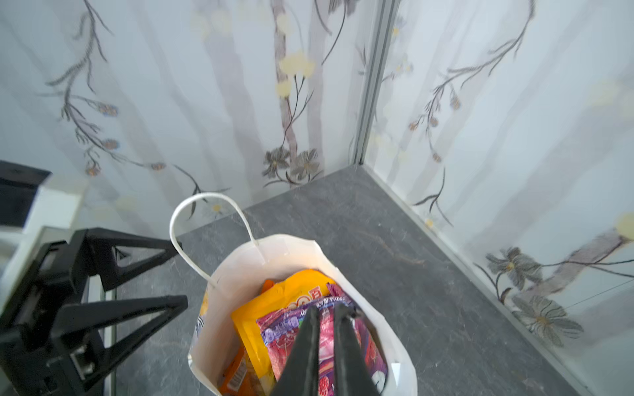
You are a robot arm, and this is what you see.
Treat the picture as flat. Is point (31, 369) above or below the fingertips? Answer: Below.
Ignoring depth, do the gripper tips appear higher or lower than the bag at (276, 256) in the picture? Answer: Lower.
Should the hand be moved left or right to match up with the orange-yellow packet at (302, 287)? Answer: Left.
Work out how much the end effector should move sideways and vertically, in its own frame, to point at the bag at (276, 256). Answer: 2.6 in left, 5.3 in down.
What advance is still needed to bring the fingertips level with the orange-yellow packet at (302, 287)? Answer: 6.0 in.
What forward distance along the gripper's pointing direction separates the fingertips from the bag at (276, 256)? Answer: 7.3 in.
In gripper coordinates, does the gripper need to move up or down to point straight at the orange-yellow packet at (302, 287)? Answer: Down.
